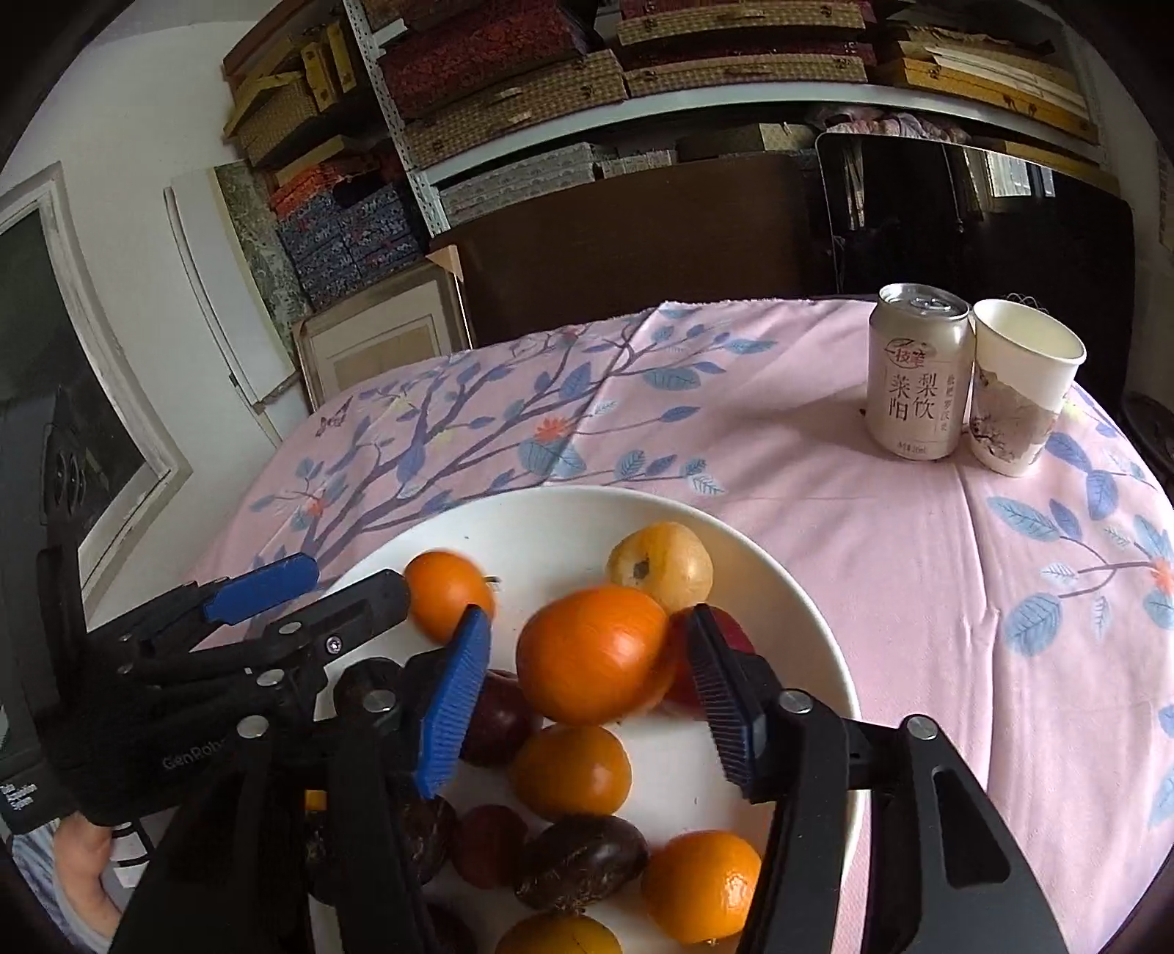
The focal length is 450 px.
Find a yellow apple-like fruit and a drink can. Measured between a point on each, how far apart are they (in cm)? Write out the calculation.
Yellow apple-like fruit: at (660, 564), depth ≈ 16.6 cm
Drink can: at (920, 375), depth ≈ 18.1 cm
Gap in the image plane ≈ 16.9 cm
Depth gap = 18.1 − 16.6 = 1.5 cm
Total distance = √(gap in the image plane² + depth gap²) = √(16.9² + 1.5²) = 17.0 cm
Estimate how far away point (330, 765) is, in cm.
5.5
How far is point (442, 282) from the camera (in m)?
0.987
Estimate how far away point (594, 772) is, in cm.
11.7
